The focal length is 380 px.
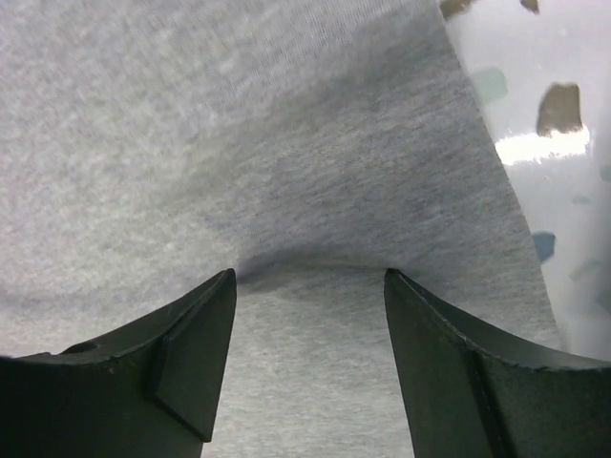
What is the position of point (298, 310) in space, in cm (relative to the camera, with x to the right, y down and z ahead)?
(-0.7, 3.5, 17.3)

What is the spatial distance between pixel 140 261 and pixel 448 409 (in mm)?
155

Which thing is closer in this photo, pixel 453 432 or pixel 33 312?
pixel 453 432

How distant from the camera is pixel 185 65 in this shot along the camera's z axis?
0.438 feet

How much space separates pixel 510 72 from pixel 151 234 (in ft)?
0.510

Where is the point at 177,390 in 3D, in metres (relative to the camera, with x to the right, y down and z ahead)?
(-0.031, 0.036, 0.086)

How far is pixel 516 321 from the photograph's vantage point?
14.8 centimetres

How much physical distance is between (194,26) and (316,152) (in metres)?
0.059

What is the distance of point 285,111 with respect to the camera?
0.133 meters

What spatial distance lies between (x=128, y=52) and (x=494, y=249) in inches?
6.01

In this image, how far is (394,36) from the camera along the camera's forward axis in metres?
0.114

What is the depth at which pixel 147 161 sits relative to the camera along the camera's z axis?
0.156 metres

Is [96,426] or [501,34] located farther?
[501,34]

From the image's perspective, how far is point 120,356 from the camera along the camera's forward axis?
0.065 meters

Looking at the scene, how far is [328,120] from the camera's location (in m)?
0.131

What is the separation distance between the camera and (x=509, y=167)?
0.123 metres

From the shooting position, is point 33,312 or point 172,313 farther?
point 33,312

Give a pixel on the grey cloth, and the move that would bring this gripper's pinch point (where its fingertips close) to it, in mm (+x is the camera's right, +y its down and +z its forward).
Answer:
(287, 143), offset (-8, -51, -11)
